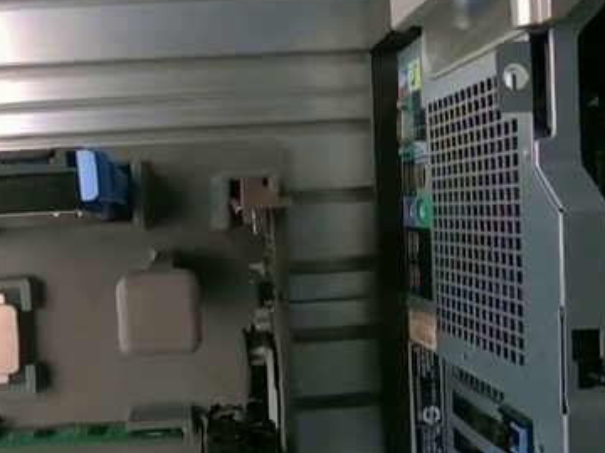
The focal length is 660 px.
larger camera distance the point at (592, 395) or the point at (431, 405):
The point at (431, 405)
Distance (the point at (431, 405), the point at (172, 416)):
14 centimetres
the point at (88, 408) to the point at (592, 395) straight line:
25 centimetres
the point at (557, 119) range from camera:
24 centimetres
